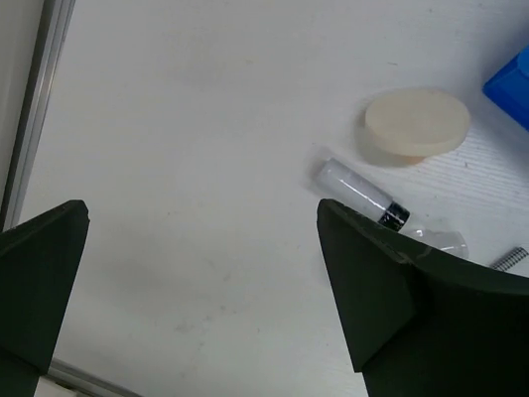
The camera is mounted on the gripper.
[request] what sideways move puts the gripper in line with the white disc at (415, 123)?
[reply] 18.8 cm to the right
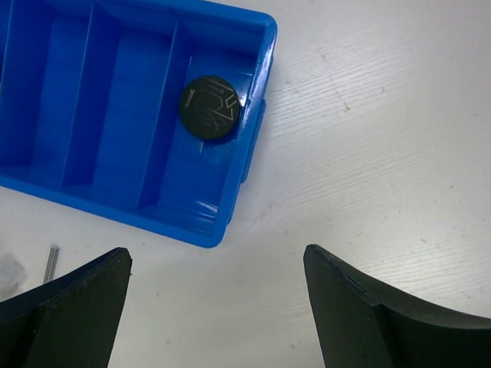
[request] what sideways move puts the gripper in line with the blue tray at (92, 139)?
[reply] 14.2 cm to the left
